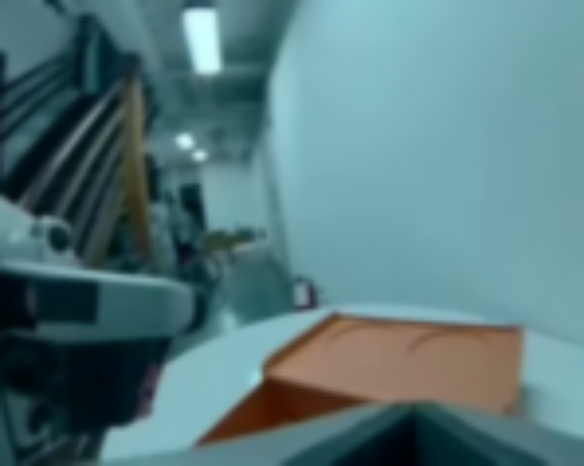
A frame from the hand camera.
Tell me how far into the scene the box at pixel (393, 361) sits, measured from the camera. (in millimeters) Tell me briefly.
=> Roughly 288 millimeters from the viewpoint.
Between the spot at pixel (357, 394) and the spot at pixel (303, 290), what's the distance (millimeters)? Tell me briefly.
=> Just about 1866 millimeters.
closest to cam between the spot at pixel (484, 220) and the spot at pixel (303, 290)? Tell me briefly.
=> Pretty sure it's the spot at pixel (484, 220).
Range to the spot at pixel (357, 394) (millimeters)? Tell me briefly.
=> Estimated at 255 millimeters.
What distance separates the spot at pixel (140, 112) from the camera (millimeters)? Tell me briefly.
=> Roughly 2890 millimeters from the viewpoint.
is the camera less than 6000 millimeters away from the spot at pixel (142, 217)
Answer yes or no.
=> yes
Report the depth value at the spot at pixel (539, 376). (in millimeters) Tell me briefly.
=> Looks like 274 millimeters.
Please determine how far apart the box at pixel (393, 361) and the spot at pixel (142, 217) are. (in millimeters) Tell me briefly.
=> Close to 2940 millimeters.
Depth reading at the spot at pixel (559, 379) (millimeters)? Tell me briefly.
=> 255 millimeters, roughly.
